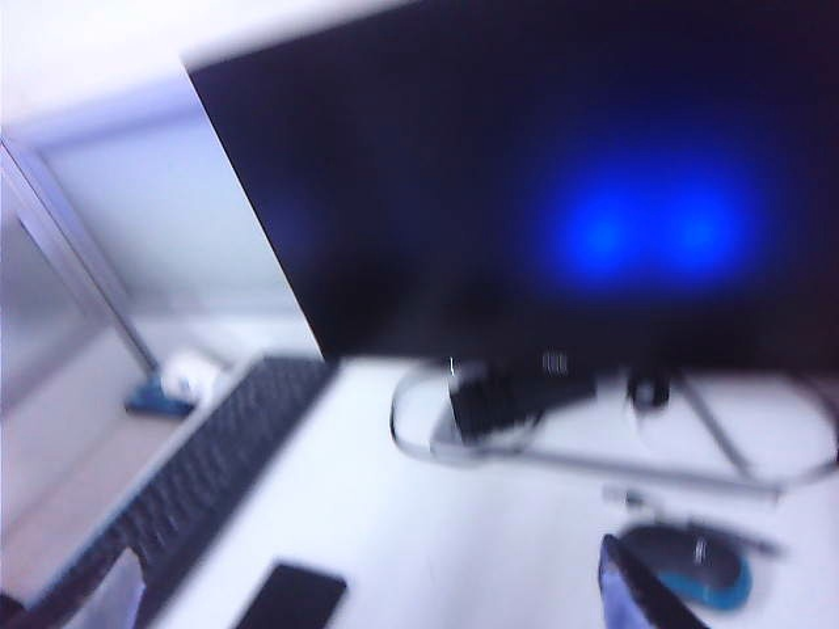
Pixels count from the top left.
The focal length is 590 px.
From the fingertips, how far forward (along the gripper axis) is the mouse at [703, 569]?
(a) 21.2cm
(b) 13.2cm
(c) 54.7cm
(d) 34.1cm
(a)
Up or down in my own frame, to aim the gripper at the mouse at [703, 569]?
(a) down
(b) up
(a)
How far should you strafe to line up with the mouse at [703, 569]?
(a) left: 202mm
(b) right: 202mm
(b)
